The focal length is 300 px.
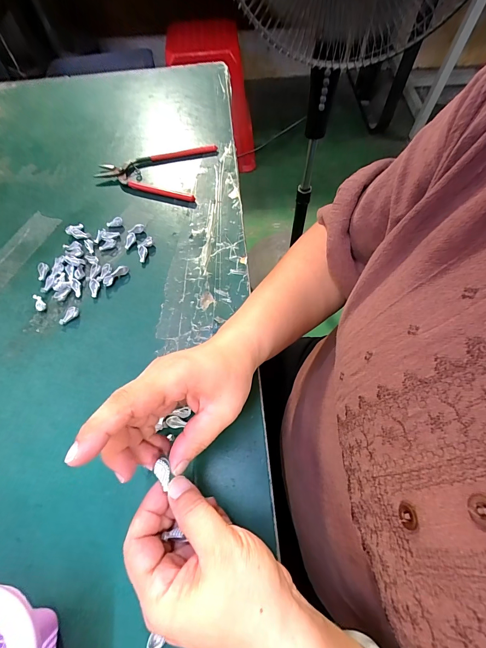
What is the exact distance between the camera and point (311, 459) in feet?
0.948

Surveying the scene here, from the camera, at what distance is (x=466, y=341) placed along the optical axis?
160 millimetres

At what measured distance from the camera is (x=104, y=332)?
1.054ft

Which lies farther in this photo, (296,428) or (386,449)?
(296,428)

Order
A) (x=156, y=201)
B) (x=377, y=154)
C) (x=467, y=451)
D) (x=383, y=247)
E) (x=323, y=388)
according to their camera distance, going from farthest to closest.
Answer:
1. (x=377, y=154)
2. (x=156, y=201)
3. (x=323, y=388)
4. (x=383, y=247)
5. (x=467, y=451)

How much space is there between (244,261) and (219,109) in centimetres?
31.0

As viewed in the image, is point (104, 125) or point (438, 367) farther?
point (104, 125)

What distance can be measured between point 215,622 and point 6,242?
0.448m

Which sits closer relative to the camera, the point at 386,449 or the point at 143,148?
the point at 386,449

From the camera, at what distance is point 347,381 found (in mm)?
227

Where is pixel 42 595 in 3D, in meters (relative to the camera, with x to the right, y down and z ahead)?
(-0.148, 0.200, 0.224)

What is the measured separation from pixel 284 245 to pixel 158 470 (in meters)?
1.169

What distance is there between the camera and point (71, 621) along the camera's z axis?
8.60 inches

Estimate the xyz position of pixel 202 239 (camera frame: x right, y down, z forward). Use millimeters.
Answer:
(-49, -104, 372)

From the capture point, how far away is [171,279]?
0.347 metres

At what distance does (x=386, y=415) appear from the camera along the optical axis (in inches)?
7.45

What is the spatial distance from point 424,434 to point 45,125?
0.659 metres

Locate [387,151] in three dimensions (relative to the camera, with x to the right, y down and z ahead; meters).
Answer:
(0.783, -0.937, 1.647)

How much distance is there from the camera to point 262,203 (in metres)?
1.514

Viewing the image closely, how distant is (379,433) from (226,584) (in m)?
0.121

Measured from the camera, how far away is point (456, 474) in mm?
154

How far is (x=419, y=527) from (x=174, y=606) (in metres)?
0.135

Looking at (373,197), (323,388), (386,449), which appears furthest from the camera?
(323,388)
